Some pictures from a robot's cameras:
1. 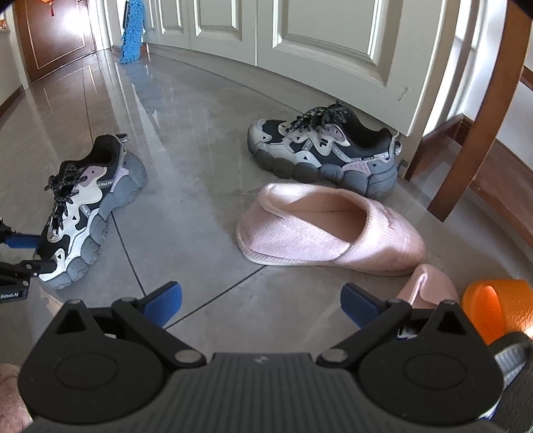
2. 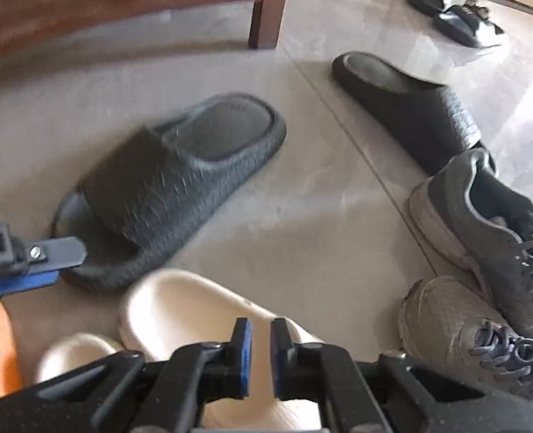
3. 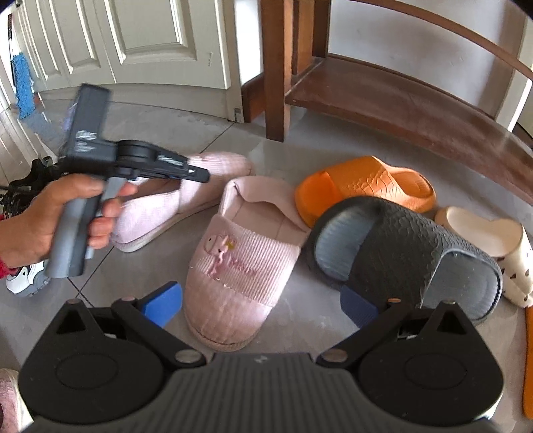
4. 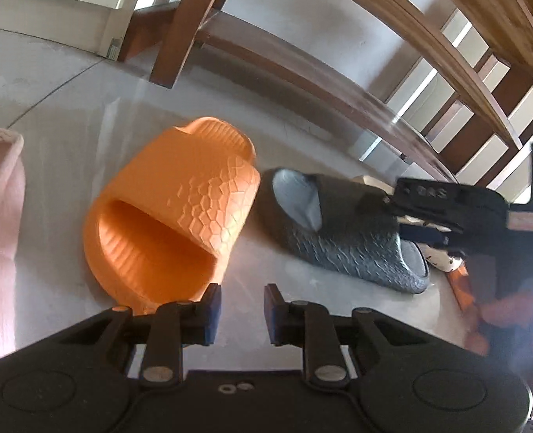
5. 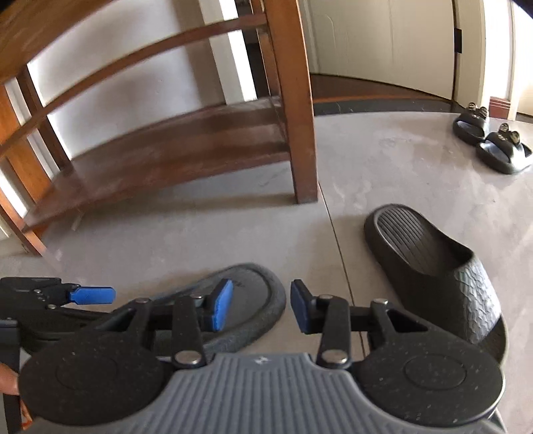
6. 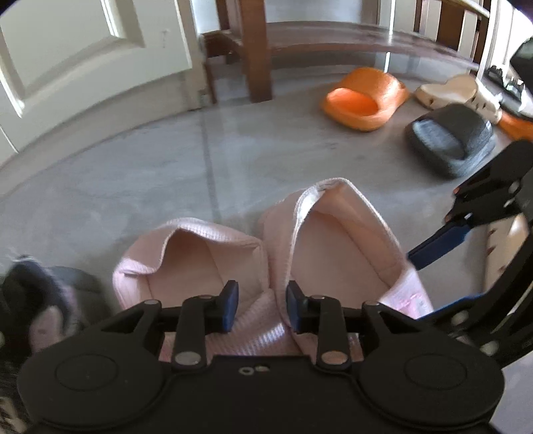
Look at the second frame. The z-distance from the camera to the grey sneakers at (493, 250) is 29.2 cm.
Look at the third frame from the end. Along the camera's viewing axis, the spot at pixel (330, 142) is 53.4 cm out.
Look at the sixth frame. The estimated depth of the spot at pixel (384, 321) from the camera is 8.3 cm.
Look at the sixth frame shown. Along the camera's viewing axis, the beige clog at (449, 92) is 35.4 cm out.
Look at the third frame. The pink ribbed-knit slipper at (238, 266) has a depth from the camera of 25.7 cm.
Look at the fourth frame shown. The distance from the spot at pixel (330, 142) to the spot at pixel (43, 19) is 53.5 cm.
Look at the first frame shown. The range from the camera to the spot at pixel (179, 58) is 87.1 cm.
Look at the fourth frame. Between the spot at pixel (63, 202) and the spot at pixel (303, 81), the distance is 32.6 cm.
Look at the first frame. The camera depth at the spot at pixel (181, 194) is 36.1 cm.
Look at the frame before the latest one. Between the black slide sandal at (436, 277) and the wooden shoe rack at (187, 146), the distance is 41.6 cm.
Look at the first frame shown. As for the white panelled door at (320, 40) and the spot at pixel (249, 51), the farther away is the spot at pixel (249, 51).
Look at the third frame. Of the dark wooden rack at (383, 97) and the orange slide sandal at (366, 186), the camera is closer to the orange slide sandal.
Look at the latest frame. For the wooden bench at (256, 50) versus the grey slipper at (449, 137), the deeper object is the wooden bench.
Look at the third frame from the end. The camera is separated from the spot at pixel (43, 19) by 24.2 cm.
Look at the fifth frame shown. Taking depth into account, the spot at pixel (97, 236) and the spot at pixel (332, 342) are 54.3 cm apart.
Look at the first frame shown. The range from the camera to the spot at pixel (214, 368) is 5.2 cm.
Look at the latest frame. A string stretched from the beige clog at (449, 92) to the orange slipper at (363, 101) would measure 26.1 cm.
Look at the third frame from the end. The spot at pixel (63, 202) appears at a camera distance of 17.8 cm.
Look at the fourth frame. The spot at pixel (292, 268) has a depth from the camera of 26.4 cm.
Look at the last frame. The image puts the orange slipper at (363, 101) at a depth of 32.5 cm.
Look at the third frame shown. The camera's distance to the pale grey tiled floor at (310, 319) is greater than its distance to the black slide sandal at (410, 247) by 5.9 cm.
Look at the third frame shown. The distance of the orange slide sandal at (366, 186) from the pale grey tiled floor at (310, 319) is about 16.4 cm.
